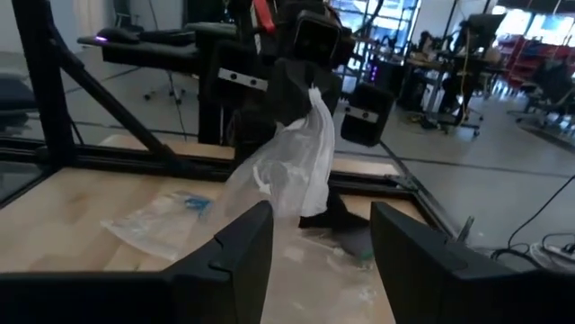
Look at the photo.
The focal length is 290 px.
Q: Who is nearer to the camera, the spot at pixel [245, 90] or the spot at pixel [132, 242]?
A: The spot at pixel [245, 90].
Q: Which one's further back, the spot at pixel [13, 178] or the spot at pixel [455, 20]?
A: The spot at pixel [455, 20].
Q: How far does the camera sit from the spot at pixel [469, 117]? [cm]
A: ~419.5 cm.
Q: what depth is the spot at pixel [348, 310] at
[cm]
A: ~36.6 cm.
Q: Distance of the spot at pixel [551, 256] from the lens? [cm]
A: ~166.9 cm.
